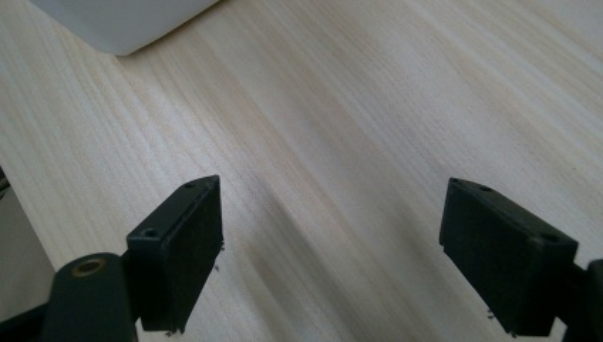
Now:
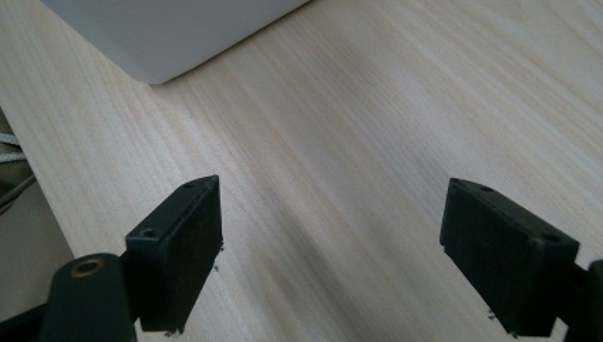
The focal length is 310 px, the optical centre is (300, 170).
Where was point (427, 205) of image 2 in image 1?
[420, 180]
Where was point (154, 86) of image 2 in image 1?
[121, 57]
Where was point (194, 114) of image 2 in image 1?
[165, 88]
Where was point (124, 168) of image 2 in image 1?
[92, 149]
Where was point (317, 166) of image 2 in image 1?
[300, 140]
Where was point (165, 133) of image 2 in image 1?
[135, 109]
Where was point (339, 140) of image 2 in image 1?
[323, 111]
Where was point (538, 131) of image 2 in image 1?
[545, 95]
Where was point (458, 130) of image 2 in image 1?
[455, 96]
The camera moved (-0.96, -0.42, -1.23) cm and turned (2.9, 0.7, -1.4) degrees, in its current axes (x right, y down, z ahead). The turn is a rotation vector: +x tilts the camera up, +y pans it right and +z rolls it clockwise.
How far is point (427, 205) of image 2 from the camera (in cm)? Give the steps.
Match in image 1: (420, 180)
Lens distortion: small
Without the rotation = (420, 180) rotated by (-2.9, -0.7, 1.4) degrees = (416, 199)
Shift in x = 416 − 427 = -11 px
Pixels from centre = 416 − 300 = 116 px
Depth = (focal length × move right − pixels from centre × move ahead) / shift = (310 × (-0.96) − 116 × (-1.23)) / (-11) = (-297.6 − (-142.68)) / (-11) = -154.92 / (-11) = 14.1 cm
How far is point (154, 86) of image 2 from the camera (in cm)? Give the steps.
Match in image 1: (121, 57)
Lens distortion: small
Without the rotation = (121, 57) rotated by (-2.9, -0.7, 1.4) degrees = (122, 69)
Shift in x = 122 − 154 = -32 px
Pixels from centre = 122 − 300 = -178 px
Depth = (focal length × move right − pixels from centre × move ahead) / shift = (310 × (-0.96) − (-178) × (-1.23)) / (-32) = (-297.6 − 218.94) / (-32) = -516.54 / (-32) = 16.1 cm
